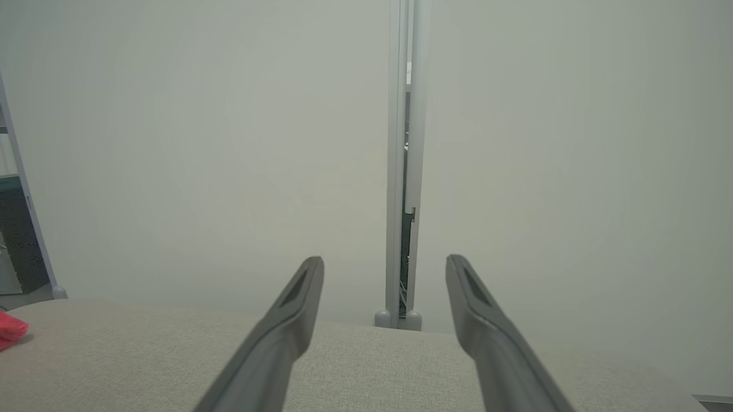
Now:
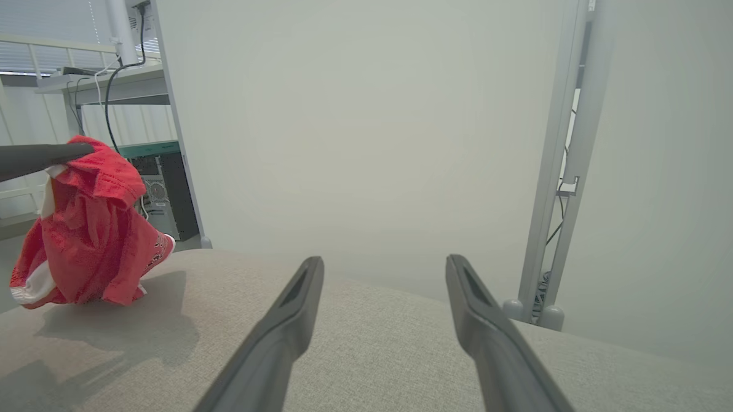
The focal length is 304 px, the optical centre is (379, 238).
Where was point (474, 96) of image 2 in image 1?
[330, 144]
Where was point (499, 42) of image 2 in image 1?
[345, 103]
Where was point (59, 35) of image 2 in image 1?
out of view
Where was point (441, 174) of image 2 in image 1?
[310, 208]
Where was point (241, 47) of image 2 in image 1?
[99, 87]
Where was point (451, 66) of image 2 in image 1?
[309, 118]
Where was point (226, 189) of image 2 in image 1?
[83, 232]
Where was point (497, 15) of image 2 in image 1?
[341, 82]
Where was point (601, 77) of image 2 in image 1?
[420, 133]
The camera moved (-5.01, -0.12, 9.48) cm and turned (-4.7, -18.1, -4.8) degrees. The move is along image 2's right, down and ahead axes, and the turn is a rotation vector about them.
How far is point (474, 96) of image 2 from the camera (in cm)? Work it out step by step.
Match in image 1: (330, 144)
Lens distortion: small
With the camera's turn undone = (330, 144) rotated by (4.7, 18.1, 4.8) degrees = (436, 116)
Disparity in x = 436 − 474 = -38 px
Pixels from centre = 436 − 379 = 57 px
Depth = (focal length × move right − pixels from centre × move ahead) ÷ disparity = (304 × (-5.01) − 57 × 9.48) ÷ (-38) = (-1523.04 − 540.36) ÷ (-38) = -2063.4 ÷ (-38) = 54.3 cm
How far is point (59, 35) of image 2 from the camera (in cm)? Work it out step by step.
Match in image 1: out of view, so can't triangulate
Depth by eye ≈ 187.8 cm
